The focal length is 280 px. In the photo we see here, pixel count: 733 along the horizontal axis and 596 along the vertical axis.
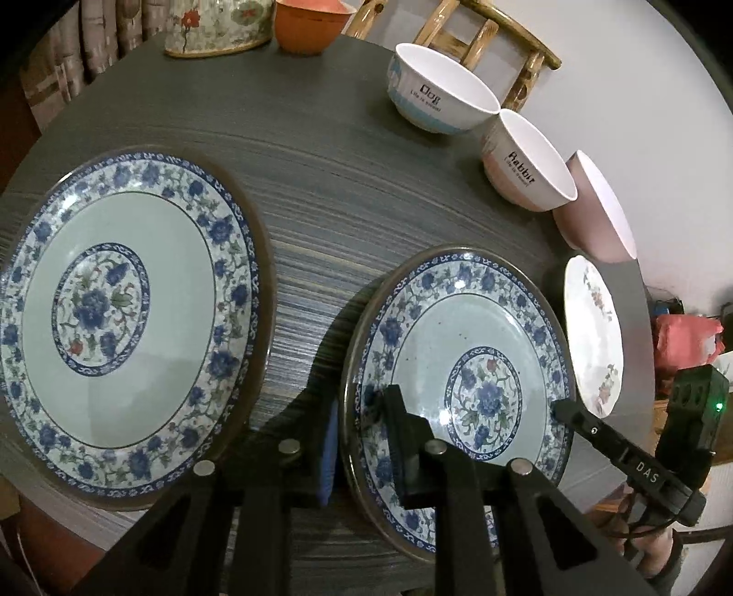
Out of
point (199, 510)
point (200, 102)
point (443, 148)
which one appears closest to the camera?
point (199, 510)

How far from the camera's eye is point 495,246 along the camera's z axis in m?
0.22

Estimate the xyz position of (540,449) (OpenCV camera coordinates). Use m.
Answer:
(0.133, 0.099, 0.161)

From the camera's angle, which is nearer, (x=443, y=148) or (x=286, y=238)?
(x=286, y=238)

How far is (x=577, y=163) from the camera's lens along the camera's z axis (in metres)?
0.21

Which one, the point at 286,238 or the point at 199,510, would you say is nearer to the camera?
the point at 199,510

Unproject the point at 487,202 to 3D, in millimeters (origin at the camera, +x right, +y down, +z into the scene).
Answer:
(119, -108, 232)

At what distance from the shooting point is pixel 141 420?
3.79 inches

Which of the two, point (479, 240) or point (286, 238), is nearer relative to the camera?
point (286, 238)

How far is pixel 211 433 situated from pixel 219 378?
0.082 feet

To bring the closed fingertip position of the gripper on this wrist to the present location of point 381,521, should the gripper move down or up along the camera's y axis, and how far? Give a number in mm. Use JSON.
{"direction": "down", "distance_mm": 52}

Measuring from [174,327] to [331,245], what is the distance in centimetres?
9.9

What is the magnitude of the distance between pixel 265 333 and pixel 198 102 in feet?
0.69

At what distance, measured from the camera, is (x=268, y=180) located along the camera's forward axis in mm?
158

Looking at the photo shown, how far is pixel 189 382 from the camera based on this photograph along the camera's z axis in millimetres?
109

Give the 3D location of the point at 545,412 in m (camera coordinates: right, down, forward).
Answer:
(0.141, 0.074, 0.174)

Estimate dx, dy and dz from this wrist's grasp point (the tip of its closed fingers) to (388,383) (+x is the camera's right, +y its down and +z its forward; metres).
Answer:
(0.013, -0.002, 0.001)

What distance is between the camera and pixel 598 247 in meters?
0.23

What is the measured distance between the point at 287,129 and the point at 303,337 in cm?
15.8

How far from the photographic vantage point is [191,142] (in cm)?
14.4

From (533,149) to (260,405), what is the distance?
0.36 m

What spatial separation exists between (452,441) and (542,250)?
0.752 ft

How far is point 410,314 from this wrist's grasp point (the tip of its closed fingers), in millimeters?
47

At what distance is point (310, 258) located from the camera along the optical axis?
6.12 inches

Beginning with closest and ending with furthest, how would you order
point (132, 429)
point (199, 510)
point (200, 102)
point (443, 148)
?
point (199, 510)
point (132, 429)
point (200, 102)
point (443, 148)

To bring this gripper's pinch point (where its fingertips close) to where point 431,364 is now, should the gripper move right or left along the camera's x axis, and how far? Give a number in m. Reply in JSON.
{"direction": "right", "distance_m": 0.038}

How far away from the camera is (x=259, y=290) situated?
0.394 feet
